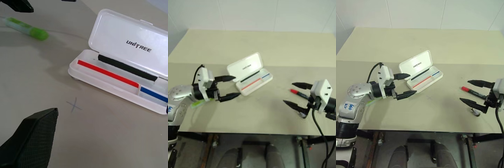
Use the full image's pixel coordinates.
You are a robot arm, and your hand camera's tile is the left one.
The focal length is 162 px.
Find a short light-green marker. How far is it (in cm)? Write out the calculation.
Position in the image: (27, 29)
Opposite edges: (4, 20), (47, 37)
Size in pixels = sqrt((47 - 4)^2 + (37 - 20)^2) = 46 px
Real size ≈ 11.0 cm
Depth = focal length * real size / size in pixels = 162 * 11.0 / 46 = 38.7 cm
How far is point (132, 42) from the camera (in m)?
0.281
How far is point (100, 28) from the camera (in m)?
0.288
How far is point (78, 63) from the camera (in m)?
0.303
